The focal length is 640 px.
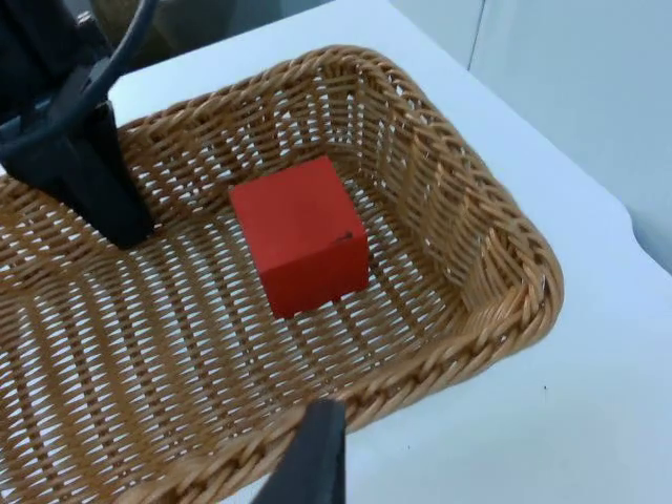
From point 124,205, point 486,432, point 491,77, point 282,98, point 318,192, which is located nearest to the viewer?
point 318,192

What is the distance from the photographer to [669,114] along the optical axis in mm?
596

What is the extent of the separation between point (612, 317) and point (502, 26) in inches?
13.72

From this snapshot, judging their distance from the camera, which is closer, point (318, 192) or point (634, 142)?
point (318, 192)

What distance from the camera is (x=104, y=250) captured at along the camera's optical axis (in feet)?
1.180

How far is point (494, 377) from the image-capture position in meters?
0.575

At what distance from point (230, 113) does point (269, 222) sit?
0.264ft

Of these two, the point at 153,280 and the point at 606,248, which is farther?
the point at 606,248

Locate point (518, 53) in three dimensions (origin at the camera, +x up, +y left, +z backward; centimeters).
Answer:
(24.4, -20.6, -72.6)

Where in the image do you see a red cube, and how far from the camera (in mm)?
(301,234), 285 mm

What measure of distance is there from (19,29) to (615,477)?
52.0 cm

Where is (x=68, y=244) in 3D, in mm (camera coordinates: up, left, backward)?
(14, 144, -349)

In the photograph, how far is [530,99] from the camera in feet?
2.435

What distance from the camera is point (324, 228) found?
286 millimetres

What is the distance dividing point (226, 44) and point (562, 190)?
455 mm

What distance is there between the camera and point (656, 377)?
581mm

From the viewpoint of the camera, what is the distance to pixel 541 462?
1.749 ft

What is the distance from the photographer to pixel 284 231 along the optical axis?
28.6cm
